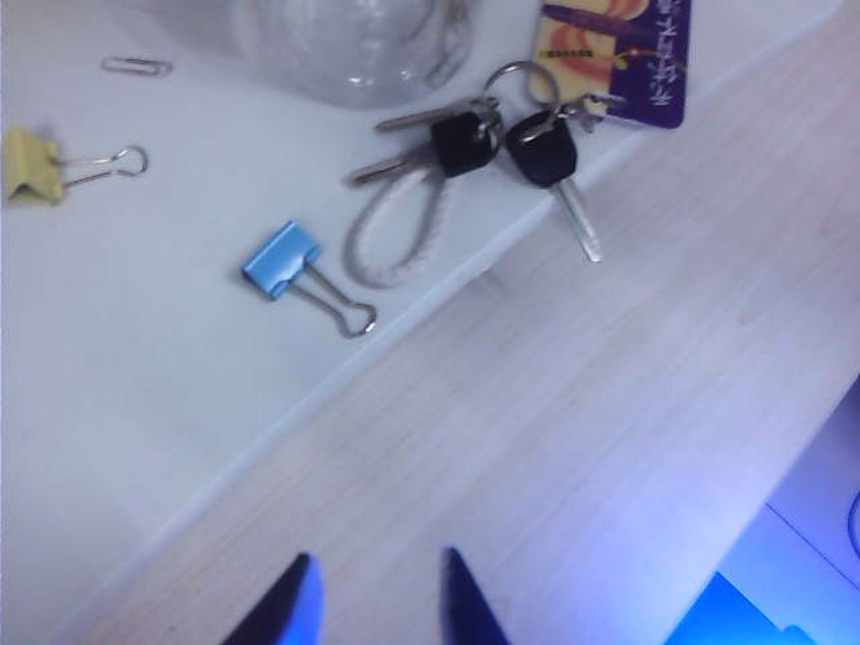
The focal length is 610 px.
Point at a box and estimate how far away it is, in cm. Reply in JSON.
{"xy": [352, 53], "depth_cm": 25.8}
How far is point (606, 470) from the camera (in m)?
0.268
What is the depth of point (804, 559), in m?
0.938
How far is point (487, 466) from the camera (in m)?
0.263
